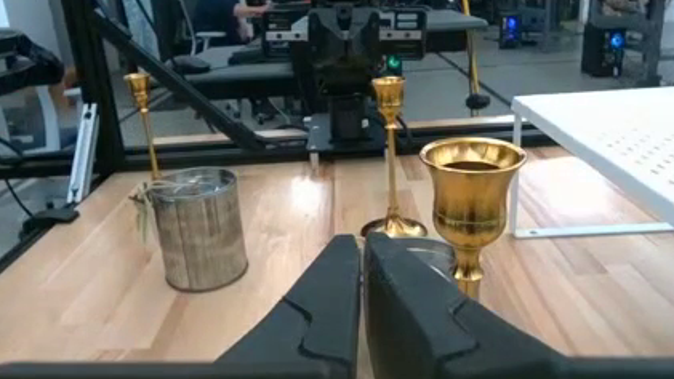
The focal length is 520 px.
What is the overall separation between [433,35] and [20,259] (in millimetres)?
904

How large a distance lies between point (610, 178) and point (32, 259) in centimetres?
53.0

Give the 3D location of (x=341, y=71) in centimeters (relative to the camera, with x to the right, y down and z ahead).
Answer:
(0.6, -16.1, 70.2)

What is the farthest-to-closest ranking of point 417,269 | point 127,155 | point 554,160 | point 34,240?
1. point 127,155
2. point 554,160
3. point 34,240
4. point 417,269

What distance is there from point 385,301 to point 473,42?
1170 mm

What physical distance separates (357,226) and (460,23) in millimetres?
726

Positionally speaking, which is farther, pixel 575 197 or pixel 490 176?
pixel 575 197

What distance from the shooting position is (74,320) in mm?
425

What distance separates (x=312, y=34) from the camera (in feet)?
1.814

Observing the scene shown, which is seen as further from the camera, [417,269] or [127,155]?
[127,155]

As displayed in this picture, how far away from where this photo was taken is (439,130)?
2.661 feet

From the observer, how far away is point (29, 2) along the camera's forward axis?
422.2 cm

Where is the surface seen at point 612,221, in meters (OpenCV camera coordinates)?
(0.275, 0.031, 0.533)

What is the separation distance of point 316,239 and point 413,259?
1.470ft

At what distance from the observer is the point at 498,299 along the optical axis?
16.69 inches

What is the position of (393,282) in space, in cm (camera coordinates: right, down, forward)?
(0.9, 1.4, 8.2)

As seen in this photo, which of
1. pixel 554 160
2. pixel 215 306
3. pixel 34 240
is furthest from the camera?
pixel 554 160

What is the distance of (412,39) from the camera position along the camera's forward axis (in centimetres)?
57.2

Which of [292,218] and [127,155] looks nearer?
[292,218]

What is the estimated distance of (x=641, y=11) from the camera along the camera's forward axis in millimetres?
4145

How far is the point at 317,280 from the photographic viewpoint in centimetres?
8.2

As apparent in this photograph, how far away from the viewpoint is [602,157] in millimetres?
325

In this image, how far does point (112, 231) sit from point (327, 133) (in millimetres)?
349
